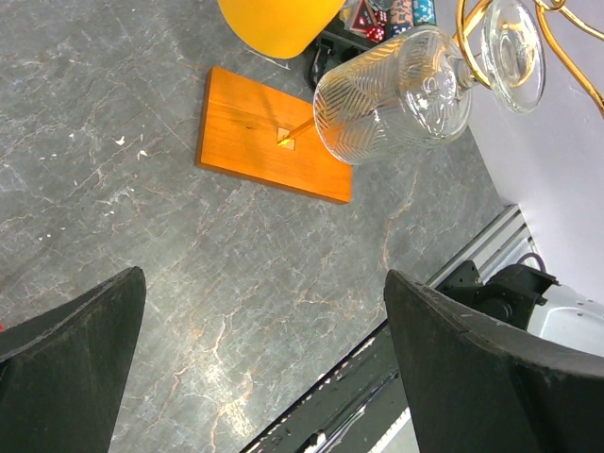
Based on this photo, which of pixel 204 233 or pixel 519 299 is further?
pixel 519 299

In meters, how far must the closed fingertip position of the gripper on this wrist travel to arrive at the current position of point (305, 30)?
0.236

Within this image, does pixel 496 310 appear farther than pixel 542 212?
No

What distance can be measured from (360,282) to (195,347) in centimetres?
24.3

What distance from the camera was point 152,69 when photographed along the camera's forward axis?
440mm

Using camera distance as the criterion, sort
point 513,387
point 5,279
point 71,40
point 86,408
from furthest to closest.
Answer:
point 71,40, point 5,279, point 86,408, point 513,387

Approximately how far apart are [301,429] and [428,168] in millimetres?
447

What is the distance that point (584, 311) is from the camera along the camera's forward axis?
1.615 ft

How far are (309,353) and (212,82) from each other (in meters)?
0.340

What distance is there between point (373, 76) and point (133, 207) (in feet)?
0.919

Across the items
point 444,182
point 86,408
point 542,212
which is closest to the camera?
point 86,408

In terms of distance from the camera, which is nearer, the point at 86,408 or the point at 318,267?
the point at 86,408

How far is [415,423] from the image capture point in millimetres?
121

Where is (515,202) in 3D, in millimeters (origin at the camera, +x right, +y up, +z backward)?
(411, 46, -817)

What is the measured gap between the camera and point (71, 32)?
395mm

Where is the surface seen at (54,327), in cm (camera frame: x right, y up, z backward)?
(-5.5, -2.3, -8.7)

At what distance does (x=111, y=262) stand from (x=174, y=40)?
0.264 meters

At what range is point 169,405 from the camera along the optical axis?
1.298ft

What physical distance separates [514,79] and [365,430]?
0.464 metres

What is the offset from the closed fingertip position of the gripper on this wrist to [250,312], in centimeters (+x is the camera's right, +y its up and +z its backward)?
(-4.6, -7.9, -31.4)

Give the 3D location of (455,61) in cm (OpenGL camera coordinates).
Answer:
(8.2, 8.9, -22.6)

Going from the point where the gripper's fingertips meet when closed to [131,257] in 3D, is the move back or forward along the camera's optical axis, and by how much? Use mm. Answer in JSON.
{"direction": "forward", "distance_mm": 249}

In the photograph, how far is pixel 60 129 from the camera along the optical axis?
1.237ft

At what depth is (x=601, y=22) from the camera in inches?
24.61

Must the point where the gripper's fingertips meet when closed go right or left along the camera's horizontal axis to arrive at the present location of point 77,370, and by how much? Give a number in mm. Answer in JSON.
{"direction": "left", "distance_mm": 39}

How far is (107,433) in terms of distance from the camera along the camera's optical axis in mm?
110

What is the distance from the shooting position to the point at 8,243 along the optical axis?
33.9cm
